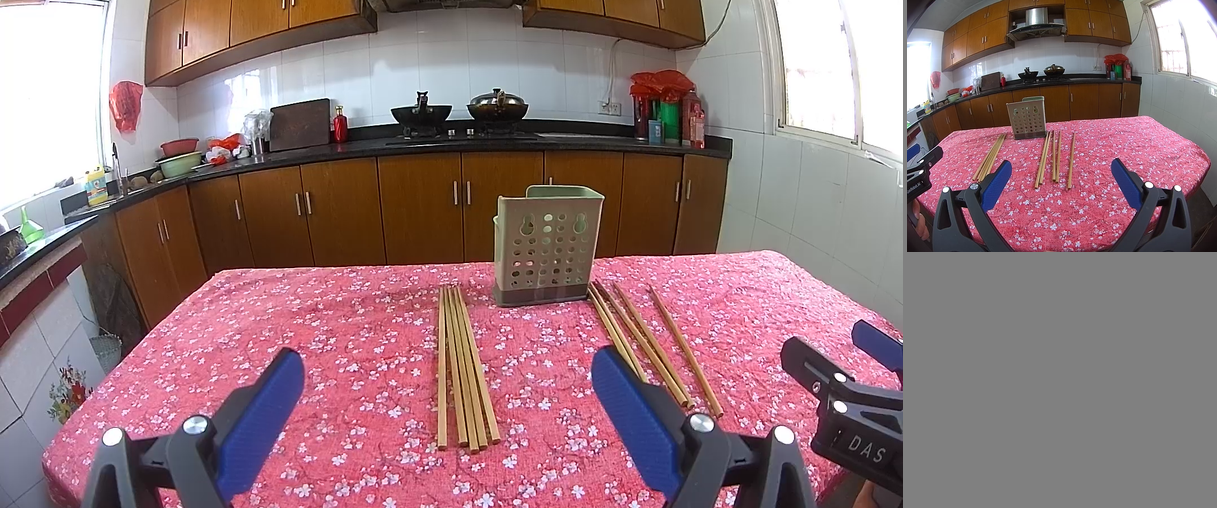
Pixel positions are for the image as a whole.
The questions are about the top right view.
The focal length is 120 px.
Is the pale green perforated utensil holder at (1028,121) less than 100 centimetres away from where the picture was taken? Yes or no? Yes
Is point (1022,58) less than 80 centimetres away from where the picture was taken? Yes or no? No
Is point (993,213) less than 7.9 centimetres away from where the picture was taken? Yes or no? No
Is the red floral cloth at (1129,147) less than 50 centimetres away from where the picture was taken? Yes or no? Yes
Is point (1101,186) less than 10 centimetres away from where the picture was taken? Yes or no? No
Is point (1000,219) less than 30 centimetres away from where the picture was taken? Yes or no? Yes
